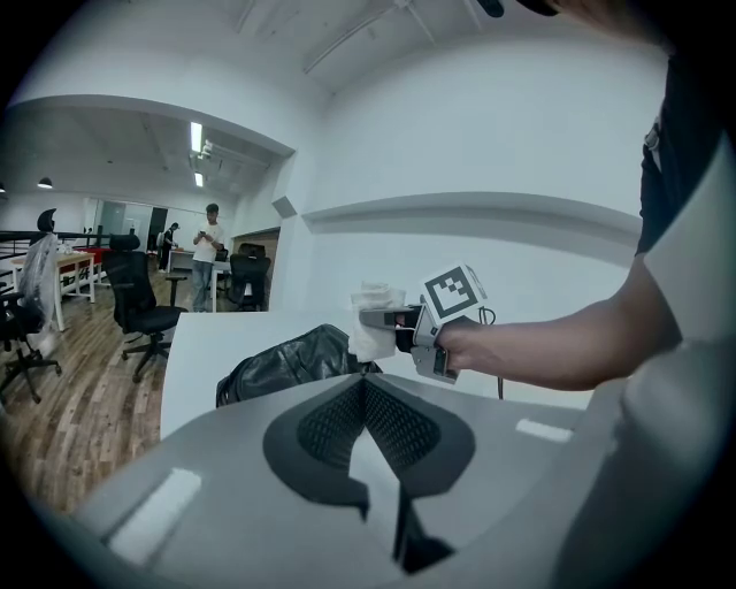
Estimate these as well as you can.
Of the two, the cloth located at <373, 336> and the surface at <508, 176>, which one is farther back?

My answer is the surface at <508, 176>.

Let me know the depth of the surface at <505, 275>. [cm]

Estimated at 64.8 centimetres.

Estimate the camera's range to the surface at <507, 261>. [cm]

64.0 centimetres from the camera.

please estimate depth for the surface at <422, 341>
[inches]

About 8.6 inches from the camera.

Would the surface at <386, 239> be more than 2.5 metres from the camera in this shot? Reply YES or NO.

NO.

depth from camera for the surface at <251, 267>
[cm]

Depth: 197.7 centimetres.

